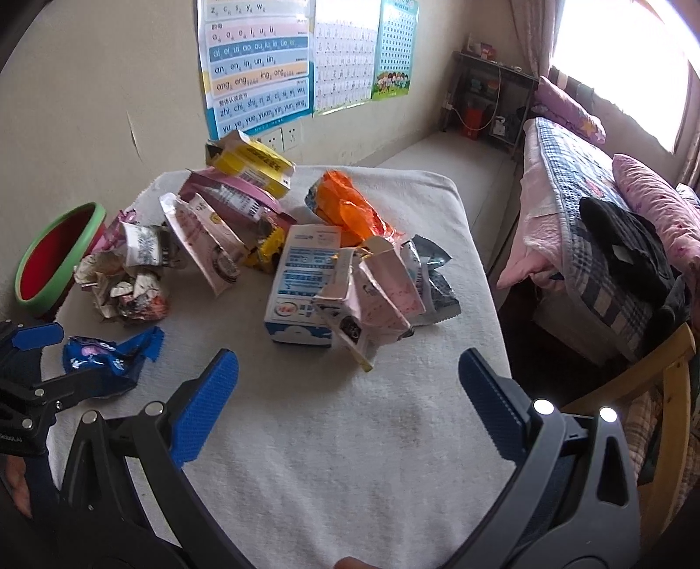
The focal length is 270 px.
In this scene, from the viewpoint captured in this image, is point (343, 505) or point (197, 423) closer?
point (197, 423)

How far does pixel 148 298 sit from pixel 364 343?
7.83 inches

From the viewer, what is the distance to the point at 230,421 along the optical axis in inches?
6.70

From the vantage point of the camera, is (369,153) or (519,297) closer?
(519,297)

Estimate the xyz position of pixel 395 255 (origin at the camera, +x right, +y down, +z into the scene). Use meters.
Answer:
(0.035, -0.014, 0.197)

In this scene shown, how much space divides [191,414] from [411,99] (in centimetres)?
169.7

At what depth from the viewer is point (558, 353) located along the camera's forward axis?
0.36 m

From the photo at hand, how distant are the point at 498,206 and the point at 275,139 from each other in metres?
1.12

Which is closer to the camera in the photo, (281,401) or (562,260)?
(281,401)

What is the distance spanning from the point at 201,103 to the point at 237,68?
0.14m

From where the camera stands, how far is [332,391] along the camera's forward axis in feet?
0.64

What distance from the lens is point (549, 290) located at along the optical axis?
0.970 feet

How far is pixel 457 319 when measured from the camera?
24.2 centimetres

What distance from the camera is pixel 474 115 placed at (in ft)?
5.70

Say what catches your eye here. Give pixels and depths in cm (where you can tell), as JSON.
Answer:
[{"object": "white-and-blue carton", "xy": [302, 289], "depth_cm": 21.0}, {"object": "torn pink carton", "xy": [376, 298], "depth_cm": 18.6}, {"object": "blue wrapper", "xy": [105, 361]}, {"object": "bed", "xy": [576, 175]}, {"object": "wooden chair", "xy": [670, 394]}]

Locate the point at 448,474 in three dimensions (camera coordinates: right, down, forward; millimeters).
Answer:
(74, 148, 149)

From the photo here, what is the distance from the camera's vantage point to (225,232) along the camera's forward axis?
24.8 cm

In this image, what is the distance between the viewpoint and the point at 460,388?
19.6 centimetres
